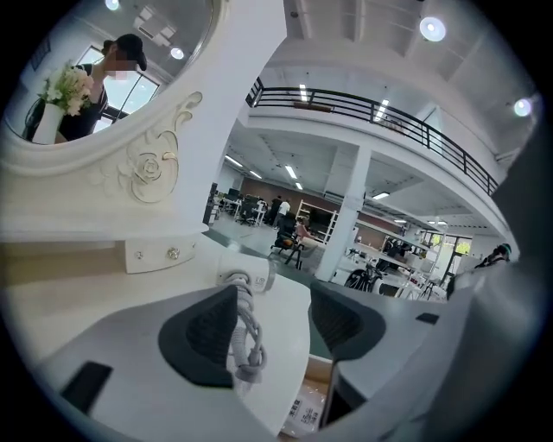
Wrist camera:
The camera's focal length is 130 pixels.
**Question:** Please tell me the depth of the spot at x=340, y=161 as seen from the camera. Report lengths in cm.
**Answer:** 272 centimetres

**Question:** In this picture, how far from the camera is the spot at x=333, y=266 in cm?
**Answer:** 196 centimetres

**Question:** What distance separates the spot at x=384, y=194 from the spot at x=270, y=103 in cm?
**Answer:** 378 centimetres

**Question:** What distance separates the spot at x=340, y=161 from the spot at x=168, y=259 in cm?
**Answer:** 336 centimetres

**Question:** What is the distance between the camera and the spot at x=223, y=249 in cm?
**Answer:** 39 centimetres

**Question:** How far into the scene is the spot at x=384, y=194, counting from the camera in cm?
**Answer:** 303 centimetres

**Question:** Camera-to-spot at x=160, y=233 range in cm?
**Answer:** 18 centimetres

